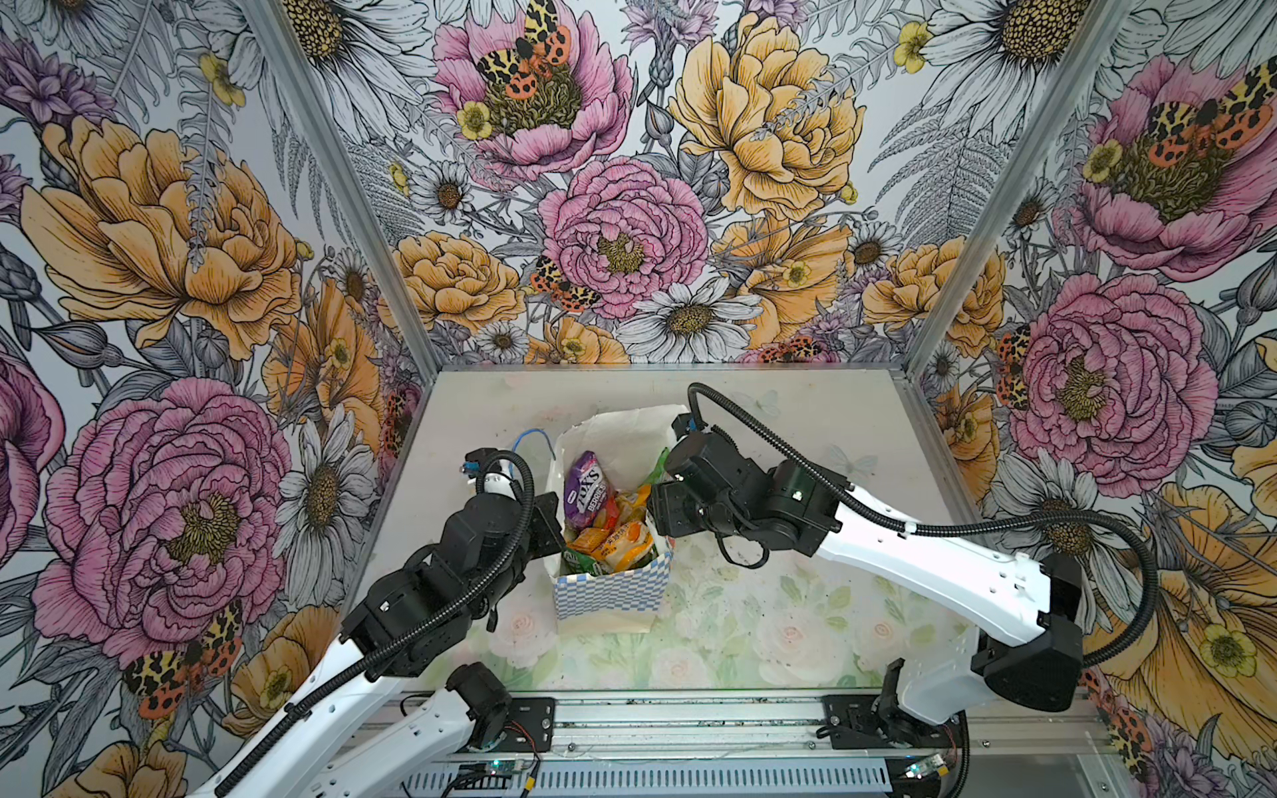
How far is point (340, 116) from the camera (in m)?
0.827
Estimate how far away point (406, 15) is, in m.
0.734
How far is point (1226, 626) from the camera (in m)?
0.605
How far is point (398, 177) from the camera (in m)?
0.907
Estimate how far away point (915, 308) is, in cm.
116.0
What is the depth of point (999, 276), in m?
0.979
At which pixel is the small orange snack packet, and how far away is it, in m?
(588, 541), 0.799 m
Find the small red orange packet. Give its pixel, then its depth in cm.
(612, 514), 82.9 cm
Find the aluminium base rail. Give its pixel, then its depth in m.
(757, 745), 0.748 m
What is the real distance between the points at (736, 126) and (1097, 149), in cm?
54.8
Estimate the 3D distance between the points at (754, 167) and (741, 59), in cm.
16.8
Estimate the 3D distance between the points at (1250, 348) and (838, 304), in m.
0.654
